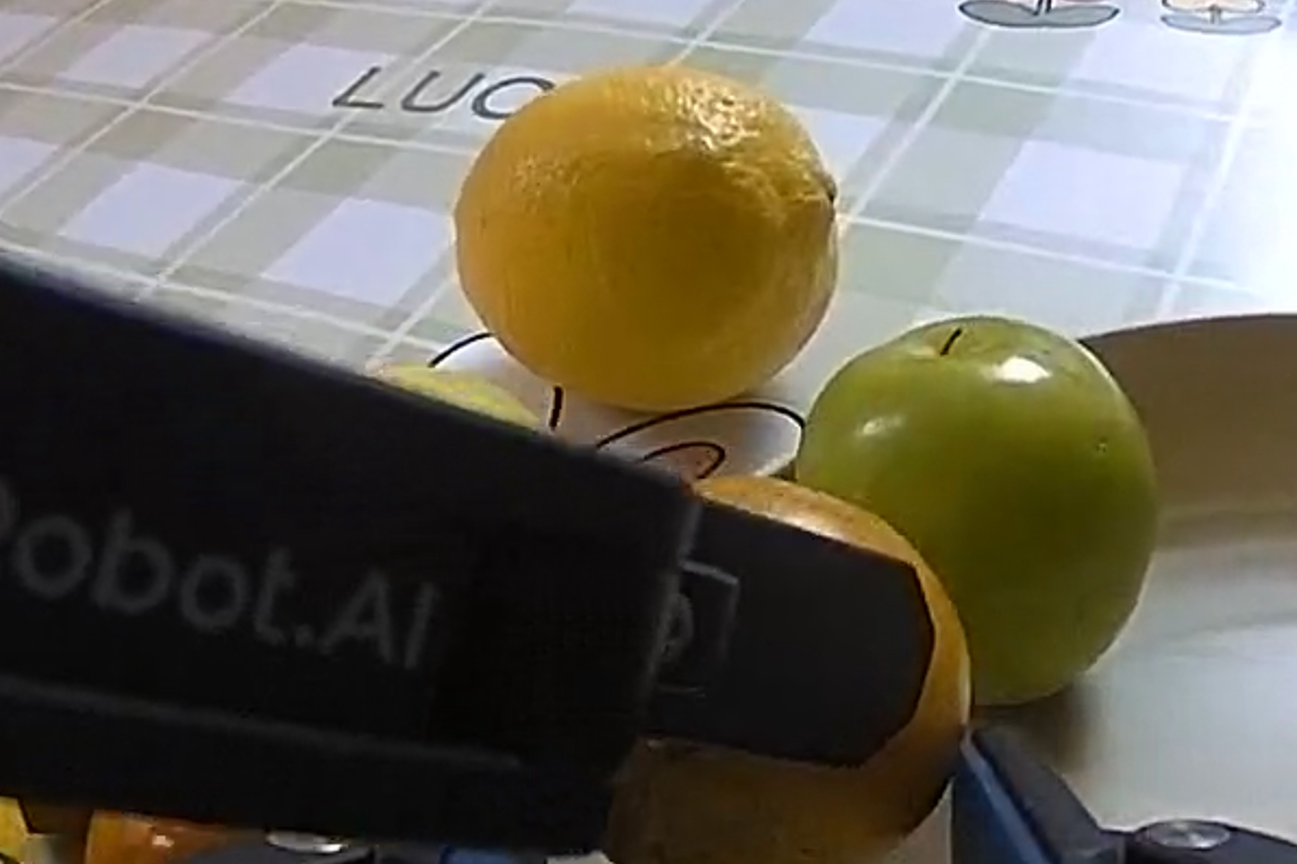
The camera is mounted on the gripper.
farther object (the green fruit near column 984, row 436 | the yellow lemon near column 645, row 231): yellow lemon
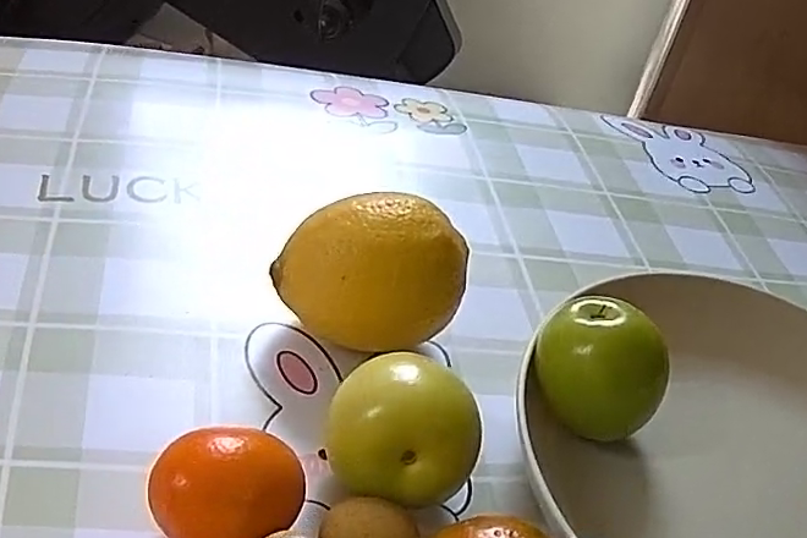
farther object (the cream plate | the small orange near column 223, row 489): cream plate
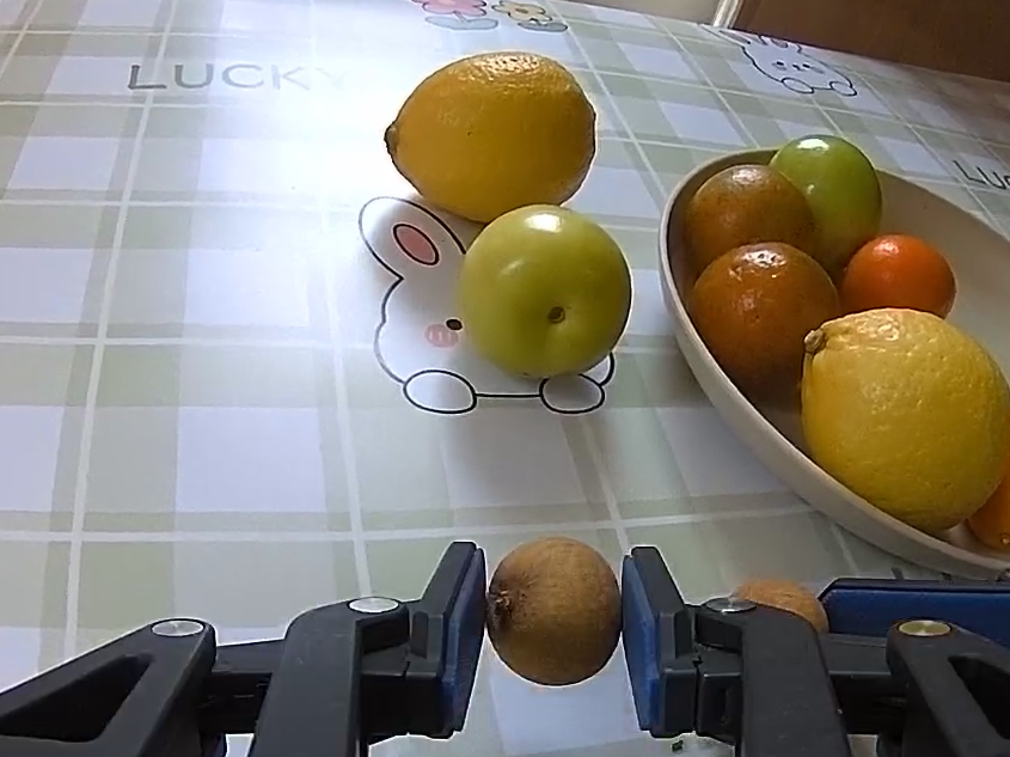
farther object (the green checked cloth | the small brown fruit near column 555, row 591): green checked cloth
